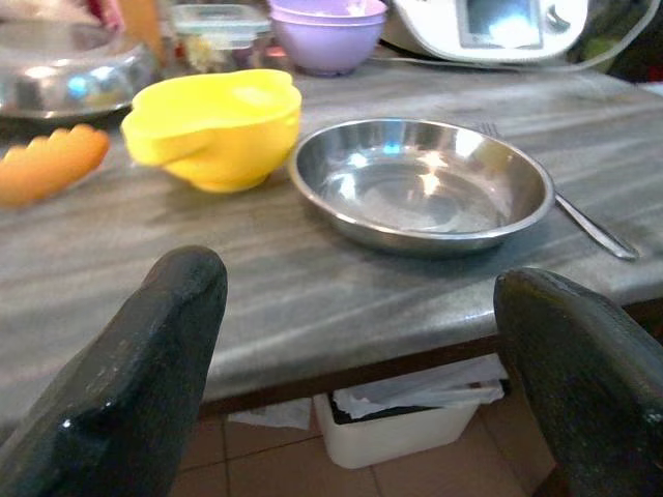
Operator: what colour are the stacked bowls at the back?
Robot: light purple
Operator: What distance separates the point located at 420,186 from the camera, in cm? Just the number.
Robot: 30.1
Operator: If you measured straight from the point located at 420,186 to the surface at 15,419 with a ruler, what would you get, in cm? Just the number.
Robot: 25.5
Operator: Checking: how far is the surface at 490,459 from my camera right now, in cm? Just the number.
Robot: 84.3
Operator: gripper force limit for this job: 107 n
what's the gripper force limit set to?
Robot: the gripper force limit is 107 n.
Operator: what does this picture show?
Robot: it shows a gripper's two dark fingers in front of a kitchen-style counter with bowls, a shiny metal dish and a fork on it.
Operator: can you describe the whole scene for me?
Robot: a grey streaky counter holds a shiny metal dish with a fork behind it, a yellow bowl and something orange with a bumpy edge. further back there are purple bowls, a clear container, a metal item and a white appliance with a screen. two dark gripper fingers reach in from the sides, and a white bin sits on the tiled floor below.
